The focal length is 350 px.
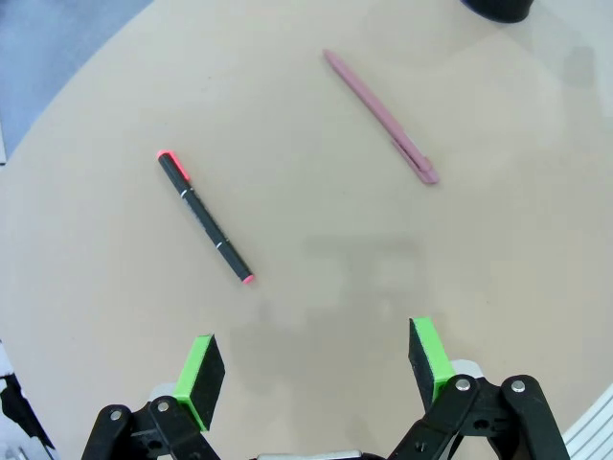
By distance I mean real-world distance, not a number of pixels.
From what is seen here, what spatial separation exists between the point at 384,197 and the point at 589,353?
0.220 m

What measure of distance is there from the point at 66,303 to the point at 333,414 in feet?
0.909

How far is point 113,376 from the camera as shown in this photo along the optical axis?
0.892 ft

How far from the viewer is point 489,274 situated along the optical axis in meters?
0.231

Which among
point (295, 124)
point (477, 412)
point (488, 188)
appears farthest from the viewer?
point (295, 124)

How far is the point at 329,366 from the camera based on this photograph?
0.798ft

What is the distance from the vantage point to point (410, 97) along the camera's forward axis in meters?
0.253

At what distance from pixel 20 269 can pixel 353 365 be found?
381 millimetres

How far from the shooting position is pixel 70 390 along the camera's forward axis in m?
0.280

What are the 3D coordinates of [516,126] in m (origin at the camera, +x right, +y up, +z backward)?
(0.168, 0.089, -0.236)

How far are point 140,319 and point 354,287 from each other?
0.605ft

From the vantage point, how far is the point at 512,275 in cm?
22.7

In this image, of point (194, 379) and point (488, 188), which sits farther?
point (488, 188)

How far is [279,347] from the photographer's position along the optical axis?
251mm

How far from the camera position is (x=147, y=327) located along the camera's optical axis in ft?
0.886

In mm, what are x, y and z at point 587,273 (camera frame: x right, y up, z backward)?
(225, -29, -215)

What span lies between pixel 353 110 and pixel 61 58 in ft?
7.549

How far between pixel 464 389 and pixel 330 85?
0.244 m

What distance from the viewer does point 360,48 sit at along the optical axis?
263 mm

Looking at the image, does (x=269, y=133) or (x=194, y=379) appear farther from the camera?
(x=269, y=133)

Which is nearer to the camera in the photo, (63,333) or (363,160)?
(363,160)

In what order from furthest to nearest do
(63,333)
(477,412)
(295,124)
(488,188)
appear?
(63,333) → (295,124) → (488,188) → (477,412)

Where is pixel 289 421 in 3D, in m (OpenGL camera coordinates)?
(-0.015, -0.142, -0.243)
